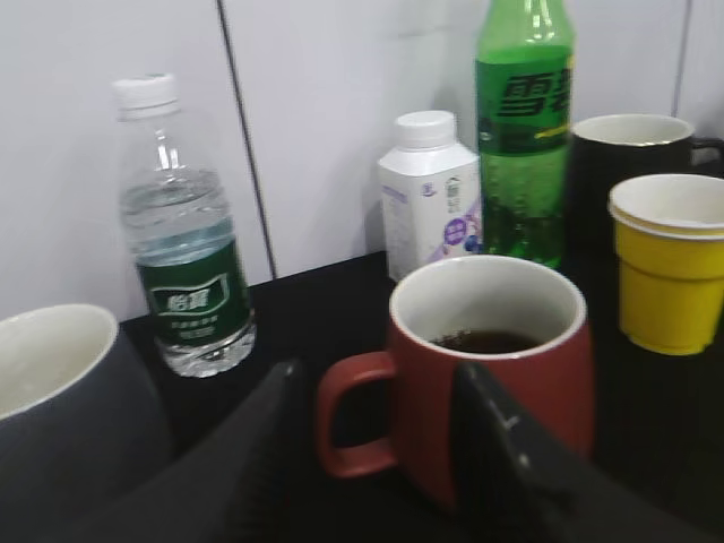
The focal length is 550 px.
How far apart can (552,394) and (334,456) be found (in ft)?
0.309

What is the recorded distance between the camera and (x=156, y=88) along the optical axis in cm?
28.1

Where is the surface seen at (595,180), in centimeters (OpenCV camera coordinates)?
(16.7, -5.2, 40.0)

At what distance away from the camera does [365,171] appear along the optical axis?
43.2 centimetres

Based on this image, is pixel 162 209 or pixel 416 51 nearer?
pixel 162 209

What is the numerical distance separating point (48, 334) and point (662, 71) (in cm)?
52.3

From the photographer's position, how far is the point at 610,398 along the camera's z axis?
28.3cm

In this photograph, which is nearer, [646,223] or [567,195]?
[646,223]

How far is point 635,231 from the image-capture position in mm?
290

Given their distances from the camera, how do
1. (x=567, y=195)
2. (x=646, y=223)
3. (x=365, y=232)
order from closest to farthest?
1. (x=646, y=223)
2. (x=567, y=195)
3. (x=365, y=232)

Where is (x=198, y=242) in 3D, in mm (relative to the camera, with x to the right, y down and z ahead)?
(-90, -5, 307)

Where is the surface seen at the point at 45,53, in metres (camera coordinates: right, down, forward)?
(-0.188, -0.118, 0.333)

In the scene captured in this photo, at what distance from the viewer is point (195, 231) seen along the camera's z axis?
1.001ft

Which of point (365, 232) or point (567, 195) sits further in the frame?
point (365, 232)

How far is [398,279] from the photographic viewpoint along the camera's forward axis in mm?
407

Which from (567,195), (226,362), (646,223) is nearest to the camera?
(646,223)

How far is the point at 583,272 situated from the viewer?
39.6cm

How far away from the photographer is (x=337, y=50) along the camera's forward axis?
0.390 meters

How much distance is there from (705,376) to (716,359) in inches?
0.71

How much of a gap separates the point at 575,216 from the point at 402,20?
19.4cm

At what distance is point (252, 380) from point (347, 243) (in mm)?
156

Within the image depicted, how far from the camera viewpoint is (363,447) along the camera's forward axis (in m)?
0.250

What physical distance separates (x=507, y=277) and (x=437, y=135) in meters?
0.131
